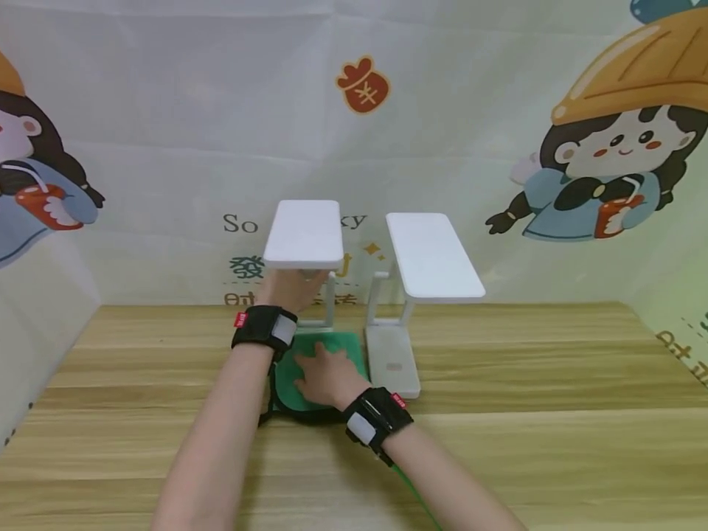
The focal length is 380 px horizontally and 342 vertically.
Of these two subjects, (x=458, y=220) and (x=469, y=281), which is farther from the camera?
(x=458, y=220)

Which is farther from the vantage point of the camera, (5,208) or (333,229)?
(5,208)

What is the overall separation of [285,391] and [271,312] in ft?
0.612

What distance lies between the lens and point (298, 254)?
0.342 meters

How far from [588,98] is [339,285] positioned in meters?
0.454

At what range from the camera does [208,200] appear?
524mm

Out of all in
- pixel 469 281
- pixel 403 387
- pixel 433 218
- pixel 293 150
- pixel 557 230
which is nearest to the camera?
pixel 469 281

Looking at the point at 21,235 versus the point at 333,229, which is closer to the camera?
the point at 333,229

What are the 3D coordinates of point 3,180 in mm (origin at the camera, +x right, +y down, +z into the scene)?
(-470, -127, 479)

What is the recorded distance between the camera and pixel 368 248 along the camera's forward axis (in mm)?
620

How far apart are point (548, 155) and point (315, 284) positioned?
359 mm

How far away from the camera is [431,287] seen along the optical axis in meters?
0.346

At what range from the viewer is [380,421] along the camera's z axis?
0.395 meters

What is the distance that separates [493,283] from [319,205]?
0.424 metres

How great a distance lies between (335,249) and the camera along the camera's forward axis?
1.150 feet

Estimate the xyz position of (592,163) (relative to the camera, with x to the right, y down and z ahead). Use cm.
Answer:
(31.9, -15.2, 53.6)

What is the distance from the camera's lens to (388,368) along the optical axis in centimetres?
59.1

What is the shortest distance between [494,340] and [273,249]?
0.483 m

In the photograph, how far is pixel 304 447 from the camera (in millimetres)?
496

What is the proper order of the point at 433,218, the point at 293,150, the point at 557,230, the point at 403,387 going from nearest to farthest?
the point at 433,218
the point at 293,150
the point at 403,387
the point at 557,230

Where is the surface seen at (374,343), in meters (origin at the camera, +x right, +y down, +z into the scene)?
(0.033, 0.142, 0.630)

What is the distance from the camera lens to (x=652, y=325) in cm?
71.4

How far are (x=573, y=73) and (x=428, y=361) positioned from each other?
47.2 cm
